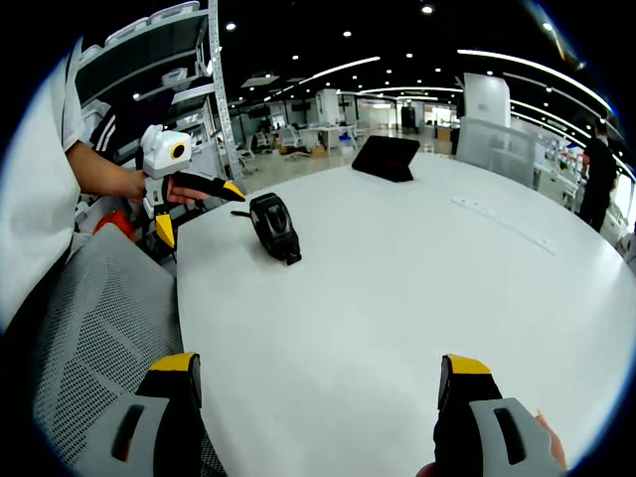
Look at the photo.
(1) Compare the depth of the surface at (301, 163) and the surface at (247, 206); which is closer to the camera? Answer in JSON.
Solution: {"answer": "surface at (247, 206)"}
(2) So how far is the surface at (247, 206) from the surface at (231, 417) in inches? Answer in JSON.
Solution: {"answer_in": 18.4}
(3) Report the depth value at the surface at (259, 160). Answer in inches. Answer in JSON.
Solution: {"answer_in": 165.4}
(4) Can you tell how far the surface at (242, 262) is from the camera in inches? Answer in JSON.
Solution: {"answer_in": 12.1}
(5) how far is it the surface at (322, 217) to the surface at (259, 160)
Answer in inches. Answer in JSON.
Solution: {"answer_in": 176.6}
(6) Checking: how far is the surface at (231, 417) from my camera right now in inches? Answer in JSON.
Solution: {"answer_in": 5.0}
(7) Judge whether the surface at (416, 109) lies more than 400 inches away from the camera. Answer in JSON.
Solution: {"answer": false}
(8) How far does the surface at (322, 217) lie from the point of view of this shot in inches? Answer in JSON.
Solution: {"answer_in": 15.6}
